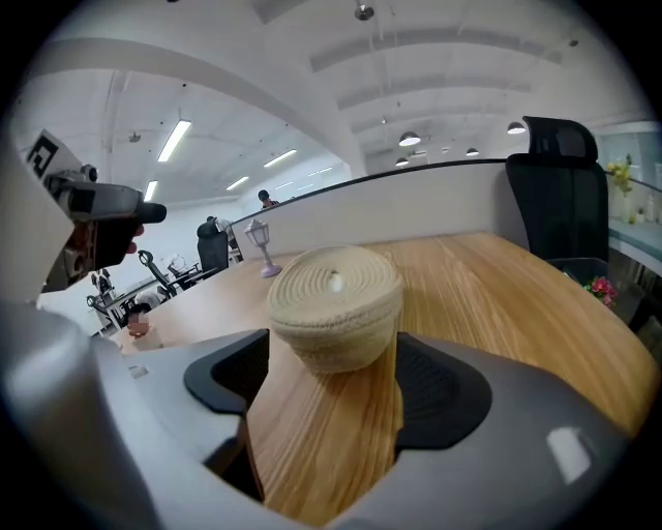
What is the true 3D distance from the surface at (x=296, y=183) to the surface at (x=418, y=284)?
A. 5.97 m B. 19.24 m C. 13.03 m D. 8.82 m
A. 5.97 m
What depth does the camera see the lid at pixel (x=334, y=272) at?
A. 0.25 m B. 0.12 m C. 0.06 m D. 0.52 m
A. 0.25 m
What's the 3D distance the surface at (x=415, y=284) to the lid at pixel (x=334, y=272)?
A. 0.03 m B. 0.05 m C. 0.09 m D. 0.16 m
D. 0.16 m
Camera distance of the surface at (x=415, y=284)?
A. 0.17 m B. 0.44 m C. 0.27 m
C. 0.27 m
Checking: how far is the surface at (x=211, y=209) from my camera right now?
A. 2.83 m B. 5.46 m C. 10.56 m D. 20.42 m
B. 5.46 m
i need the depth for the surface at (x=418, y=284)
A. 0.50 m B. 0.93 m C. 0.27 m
C. 0.27 m
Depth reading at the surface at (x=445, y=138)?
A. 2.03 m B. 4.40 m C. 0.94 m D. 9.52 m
B. 4.40 m
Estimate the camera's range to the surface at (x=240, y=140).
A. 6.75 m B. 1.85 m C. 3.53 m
C. 3.53 m
